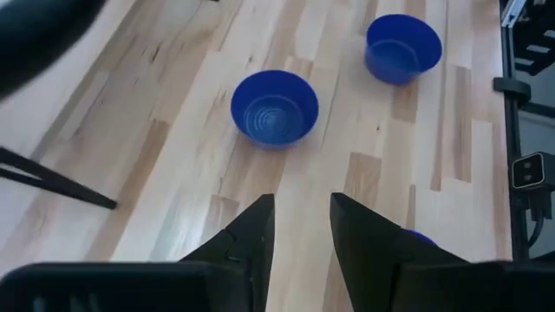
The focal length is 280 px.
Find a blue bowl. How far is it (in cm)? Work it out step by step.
Position in the image: (274, 100)
Opposite edges: (246, 79), (303, 136)
Apparent span = sqrt((303 - 246)^2 + (136 - 79)^2) = 81 px
Actual span ≈ 11.8 cm
Distance from the camera = focal length * actual span / apparent span = 280 * 11.8 / 81 = 40.8 cm
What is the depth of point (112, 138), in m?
0.41
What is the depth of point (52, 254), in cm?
34.6
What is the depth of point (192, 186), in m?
0.39
